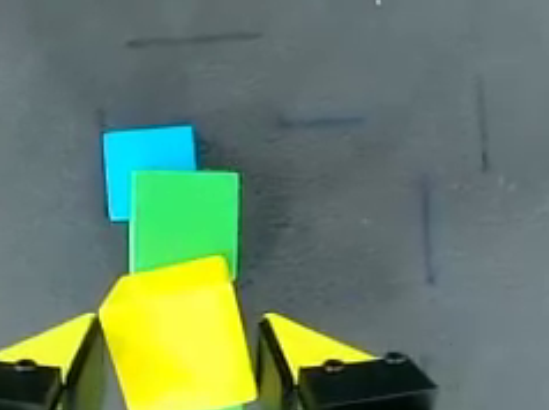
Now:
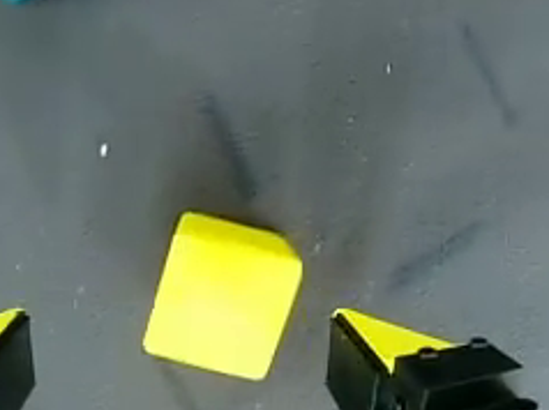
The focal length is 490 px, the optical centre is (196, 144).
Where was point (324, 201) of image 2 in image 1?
out of view
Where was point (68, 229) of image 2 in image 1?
out of view
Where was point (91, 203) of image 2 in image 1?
out of view
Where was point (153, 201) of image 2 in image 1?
out of view
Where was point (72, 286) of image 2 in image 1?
out of view
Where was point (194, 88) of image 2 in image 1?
out of view
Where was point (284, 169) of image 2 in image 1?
out of view
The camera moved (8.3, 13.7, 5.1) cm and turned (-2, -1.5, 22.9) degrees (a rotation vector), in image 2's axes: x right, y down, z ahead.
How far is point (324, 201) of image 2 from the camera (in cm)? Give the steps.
Same point in image 1: out of view, so can't triangulate
Depth: about 13.4 cm
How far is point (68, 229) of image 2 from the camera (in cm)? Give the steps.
Same point in image 1: out of view, so can't triangulate
Depth: about 13.7 cm
